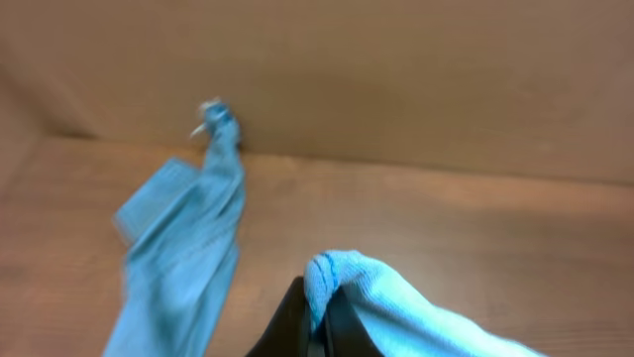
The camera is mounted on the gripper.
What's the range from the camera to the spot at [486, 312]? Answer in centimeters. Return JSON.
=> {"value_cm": 49.1}
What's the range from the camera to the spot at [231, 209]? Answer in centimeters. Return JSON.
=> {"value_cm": 53.1}
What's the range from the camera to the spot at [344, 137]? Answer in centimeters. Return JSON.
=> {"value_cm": 56.5}
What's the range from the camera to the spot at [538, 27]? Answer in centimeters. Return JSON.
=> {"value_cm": 37.8}
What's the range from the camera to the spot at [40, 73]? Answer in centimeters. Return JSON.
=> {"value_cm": 48.7}
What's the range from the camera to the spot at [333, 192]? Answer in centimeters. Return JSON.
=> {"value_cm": 58.8}
